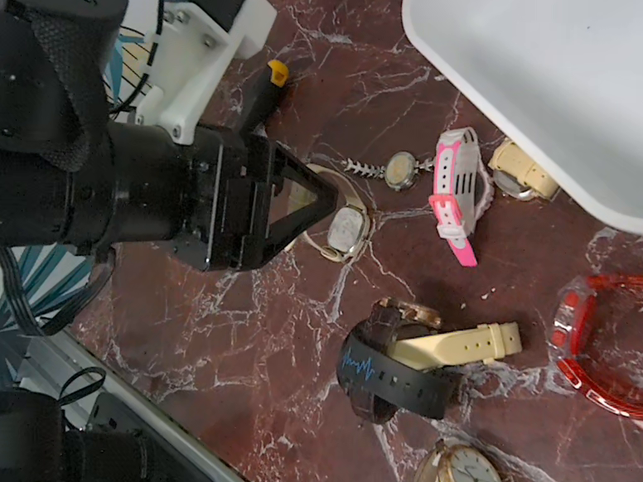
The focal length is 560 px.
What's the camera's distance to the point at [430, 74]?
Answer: 16.0 inches
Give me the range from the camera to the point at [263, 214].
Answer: 11.8 inches
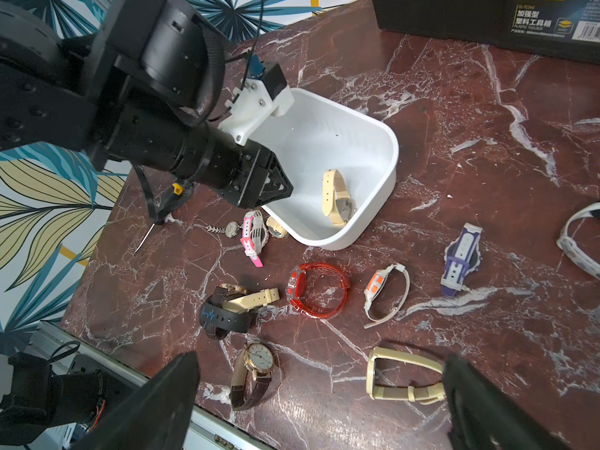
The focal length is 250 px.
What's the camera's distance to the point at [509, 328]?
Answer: 9.0 inches
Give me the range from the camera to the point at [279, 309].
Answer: 13.7 inches
